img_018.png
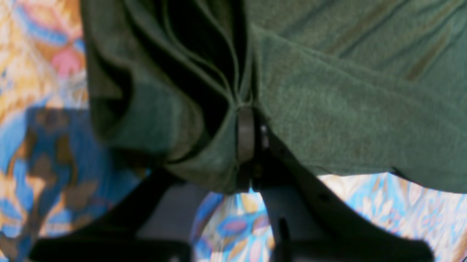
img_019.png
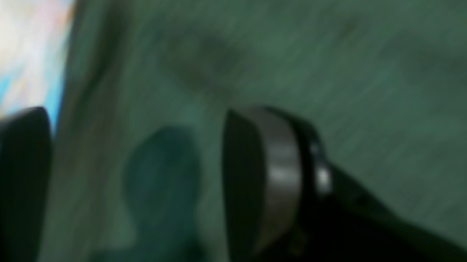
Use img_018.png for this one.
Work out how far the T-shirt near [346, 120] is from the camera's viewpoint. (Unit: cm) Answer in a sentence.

The T-shirt near [346, 120] is at a depth of 15.4cm.

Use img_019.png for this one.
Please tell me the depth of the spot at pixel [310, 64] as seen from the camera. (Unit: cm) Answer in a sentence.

In camera coordinates, the spot at pixel [310, 64] has a depth of 16.1cm.

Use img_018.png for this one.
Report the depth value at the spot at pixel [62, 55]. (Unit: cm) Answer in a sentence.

Measured from the camera, the spot at pixel [62, 55] is 9.1cm away.

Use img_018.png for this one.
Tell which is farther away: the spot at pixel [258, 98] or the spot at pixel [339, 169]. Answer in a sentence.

Of the two, the spot at pixel [258, 98] and the spot at pixel [339, 169], the farther is the spot at pixel [339, 169].

